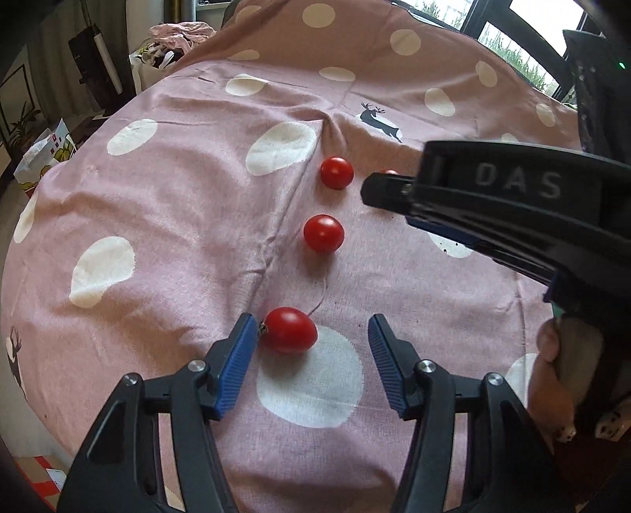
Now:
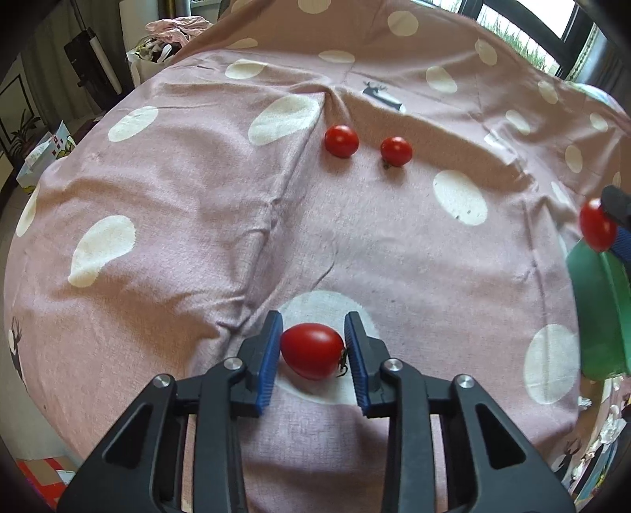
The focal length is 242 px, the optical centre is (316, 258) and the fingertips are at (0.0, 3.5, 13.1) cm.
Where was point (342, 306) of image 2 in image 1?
[330, 339]
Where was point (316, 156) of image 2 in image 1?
[311, 188]
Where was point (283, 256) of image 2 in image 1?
[277, 290]
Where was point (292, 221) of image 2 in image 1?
[286, 256]
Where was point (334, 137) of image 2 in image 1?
[330, 169]
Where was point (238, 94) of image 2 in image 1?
[237, 114]
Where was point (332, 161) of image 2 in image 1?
[326, 193]
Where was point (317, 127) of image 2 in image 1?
[314, 157]
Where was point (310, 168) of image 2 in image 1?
[305, 201]
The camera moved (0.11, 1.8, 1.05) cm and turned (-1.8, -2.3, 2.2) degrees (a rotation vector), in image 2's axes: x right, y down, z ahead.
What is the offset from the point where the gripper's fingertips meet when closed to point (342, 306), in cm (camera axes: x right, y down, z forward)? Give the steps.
Match in image 1: (330, 339)
Lens distortion: too large to triangulate
Depth: about 13.8 cm
Right of the camera = (x - centre x) * depth / focal length = (342 - 316) * 13.8 / 242 = 1.5 cm
Down from the camera = (y - centre y) * depth / focal length = (306 - 258) * 13.8 / 242 = 2.7 cm
Offset = (right, down, depth) - fingertips = (1.5, 2.7, 13.8) - (0.0, 3.5, 13.1) = (1.5, -0.8, 0.7) cm
Between the fingers? maybe
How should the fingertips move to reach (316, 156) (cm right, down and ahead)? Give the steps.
Match in image 1: (311, 188)
Lens distortion: too large to triangulate
Depth: about 17.9 cm
Right of the camera: about 0.0 cm
Down from the camera: about -8.0 cm
Offset = (right, down, depth) - fingertips = (0.0, -8.0, 17.9) - (0.0, 3.5, 13.1) = (0.0, -11.5, 4.8) cm
Between the fingers? no
